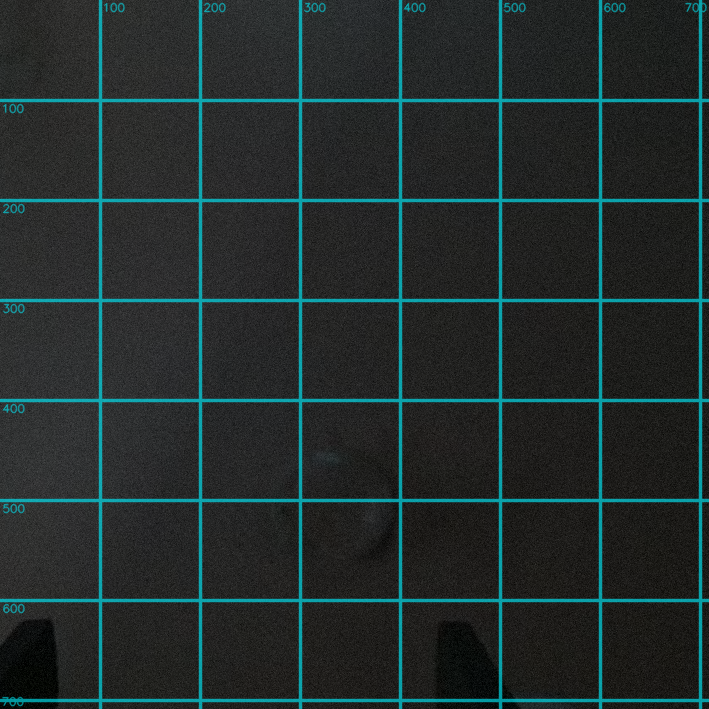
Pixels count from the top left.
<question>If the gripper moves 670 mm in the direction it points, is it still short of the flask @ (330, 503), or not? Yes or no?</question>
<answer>No.</answer>
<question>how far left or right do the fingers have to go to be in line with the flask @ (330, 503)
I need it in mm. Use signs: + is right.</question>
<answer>40</answer>
